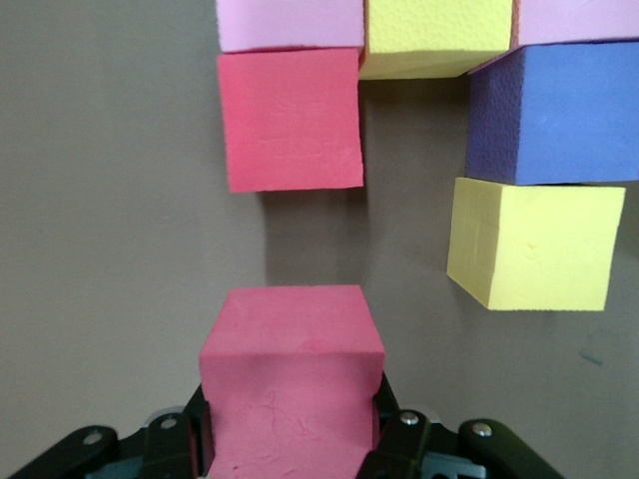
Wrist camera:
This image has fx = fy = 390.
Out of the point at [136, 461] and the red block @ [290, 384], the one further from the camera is the red block @ [290, 384].
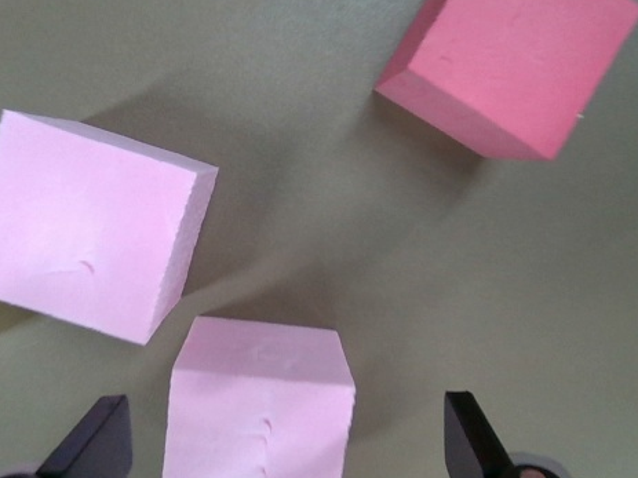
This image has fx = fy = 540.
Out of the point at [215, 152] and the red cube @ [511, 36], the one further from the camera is the point at [215, 152].
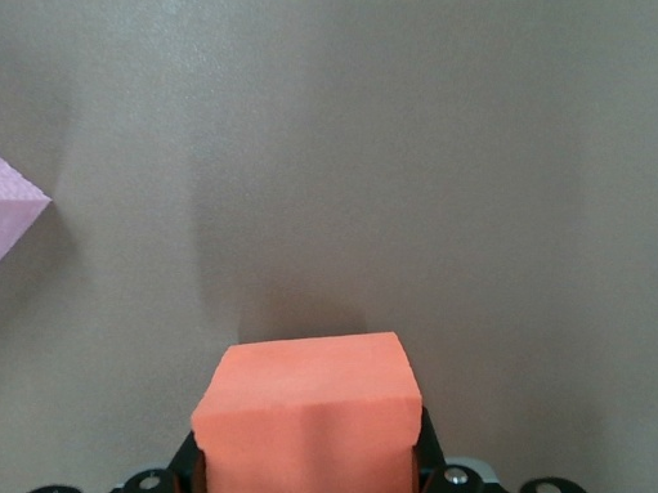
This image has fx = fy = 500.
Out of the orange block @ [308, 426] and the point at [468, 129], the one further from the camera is the point at [468, 129].
